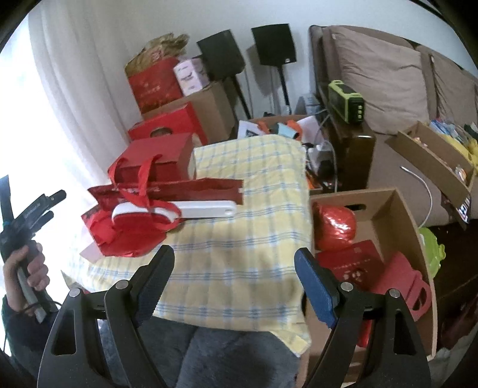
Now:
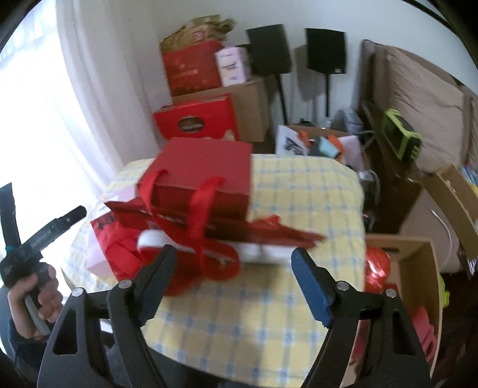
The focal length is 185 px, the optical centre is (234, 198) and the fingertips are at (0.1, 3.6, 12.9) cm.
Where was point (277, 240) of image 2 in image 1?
[205, 191]
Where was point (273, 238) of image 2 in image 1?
[202, 191]
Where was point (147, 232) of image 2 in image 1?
[118, 206]
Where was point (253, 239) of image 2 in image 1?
[190, 195]
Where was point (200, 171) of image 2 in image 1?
[147, 155]
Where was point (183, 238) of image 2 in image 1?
[139, 202]
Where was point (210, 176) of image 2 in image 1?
[153, 156]
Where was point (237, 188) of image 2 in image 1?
[170, 159]
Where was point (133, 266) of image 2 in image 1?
[111, 236]
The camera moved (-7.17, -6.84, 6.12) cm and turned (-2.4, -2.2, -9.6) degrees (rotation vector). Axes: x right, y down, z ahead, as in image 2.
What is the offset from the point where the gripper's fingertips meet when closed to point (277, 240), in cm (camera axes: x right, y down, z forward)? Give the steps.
Same point in image 1: (205, 191)
Lens distortion: small
Without the rotation = (205, 191) rotated by (2.4, 2.2, 9.6) degrees = (214, 179)
Shift in x = 214 - 277 = -63 px
Pixels from centre = 214 - 234 = -20 px
Depth = (focal length · move right - pixels from centre · move ahead) / shift = (185 · (-7.17) - (-20) · 6.12) / (-63) = (-1326.45 - (-122.4)) / (-63) = -1204.05 / (-63) = 19.1 cm
Right of the camera ≈ 4.6 cm
Down from the camera ≈ 4.5 cm
Offset = (right, down, depth) - fingertips = (4.6, 4.5, 19.1) - (0.1, 3.6, 12.9) = (4.5, 0.9, 6.2) cm
Between the fingers? no
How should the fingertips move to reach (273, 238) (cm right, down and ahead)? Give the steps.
Same point in image 1: (202, 191)
Lens distortion: small
Without the rotation = (202, 191) rotated by (2.4, 2.2, 9.6) degrees = (211, 179)
Shift in x = 211 - 273 = -62 px
Pixels from centre = 211 - 234 = -23 px
Depth = (focal length · move right - pixels from centre · move ahead) / shift = (185 · (-7.17) - (-23) · 6.12) / (-62) = (-1326.45 - (-140.76)) / (-62) = -1185.69 / (-62) = 19.1 cm
Right of the camera ≈ 4.1 cm
Down from the camera ≈ 4.4 cm
Offset = (right, down, depth) - fingertips = (4.1, 4.4, 19.1) - (0.1, 3.6, 12.9) = (4.0, 0.8, 6.2) cm
Between the fingers? no
